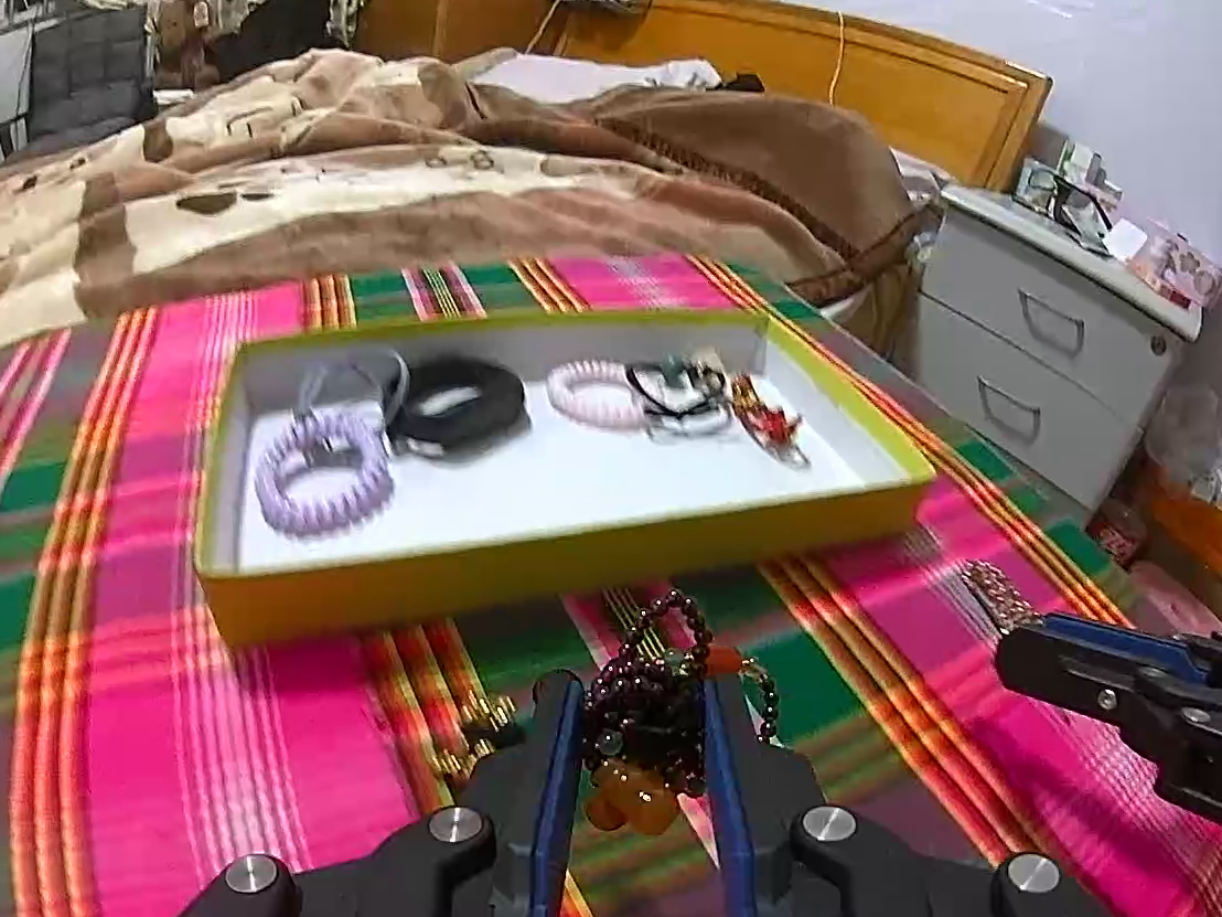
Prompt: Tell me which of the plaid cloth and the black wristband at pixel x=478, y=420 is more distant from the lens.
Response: The black wristband

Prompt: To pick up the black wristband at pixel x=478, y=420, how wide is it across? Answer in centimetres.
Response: 5.1 cm

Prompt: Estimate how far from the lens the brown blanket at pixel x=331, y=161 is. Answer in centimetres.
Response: 80.3 cm

